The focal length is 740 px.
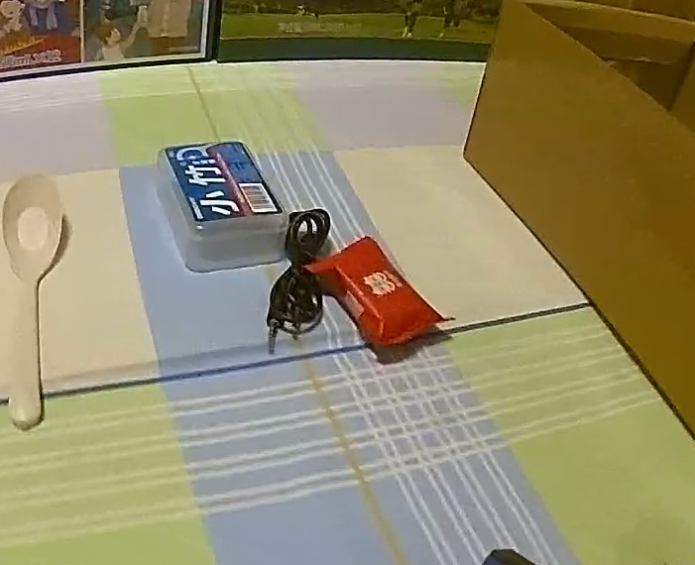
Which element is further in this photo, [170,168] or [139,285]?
[170,168]

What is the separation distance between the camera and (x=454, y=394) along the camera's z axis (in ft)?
1.17

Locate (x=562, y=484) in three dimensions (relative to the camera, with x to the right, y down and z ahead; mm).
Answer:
(102, 90, 326)

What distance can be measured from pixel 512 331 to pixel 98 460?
228 mm

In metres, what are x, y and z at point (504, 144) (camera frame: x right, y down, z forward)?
(0.106, -0.094, 0.485)

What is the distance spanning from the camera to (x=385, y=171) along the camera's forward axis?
19.55 inches

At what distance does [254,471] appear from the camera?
0.985 feet

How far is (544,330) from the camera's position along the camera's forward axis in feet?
1.33

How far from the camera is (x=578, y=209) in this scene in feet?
1.41

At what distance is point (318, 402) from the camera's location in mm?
336

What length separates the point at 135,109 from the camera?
507 mm

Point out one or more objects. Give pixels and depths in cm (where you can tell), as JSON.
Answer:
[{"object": "open cardboard box", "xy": [673, 269], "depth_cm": 36.4}, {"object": "blue label", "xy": [224, 201], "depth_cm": 38.5}, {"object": "red snack packet", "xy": [376, 290], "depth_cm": 36.9}, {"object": "coiled black cable", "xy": [296, 283]}, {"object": "white spoon", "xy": [31, 279], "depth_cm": 35.6}]

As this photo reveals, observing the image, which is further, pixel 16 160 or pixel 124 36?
pixel 124 36

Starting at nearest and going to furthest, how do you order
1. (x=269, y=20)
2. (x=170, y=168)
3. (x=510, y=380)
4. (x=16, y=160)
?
(x=510, y=380) → (x=170, y=168) → (x=16, y=160) → (x=269, y=20)

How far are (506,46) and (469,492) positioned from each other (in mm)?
291

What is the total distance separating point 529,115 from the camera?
1.489ft

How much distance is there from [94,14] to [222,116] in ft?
0.43

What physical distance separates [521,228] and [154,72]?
11.88 inches
